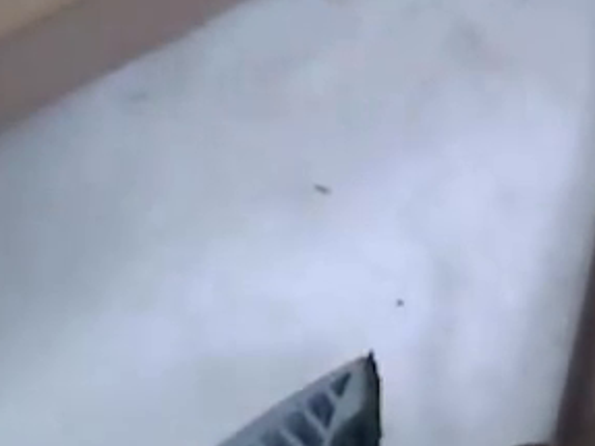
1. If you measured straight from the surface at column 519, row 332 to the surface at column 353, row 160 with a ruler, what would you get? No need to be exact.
3 cm
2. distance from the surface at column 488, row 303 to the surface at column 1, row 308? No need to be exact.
7 cm
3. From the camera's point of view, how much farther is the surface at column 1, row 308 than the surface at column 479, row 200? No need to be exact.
2 cm
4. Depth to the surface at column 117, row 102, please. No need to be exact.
14 cm
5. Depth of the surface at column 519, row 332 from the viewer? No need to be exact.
13 cm
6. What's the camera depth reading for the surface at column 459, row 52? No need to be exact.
12 cm
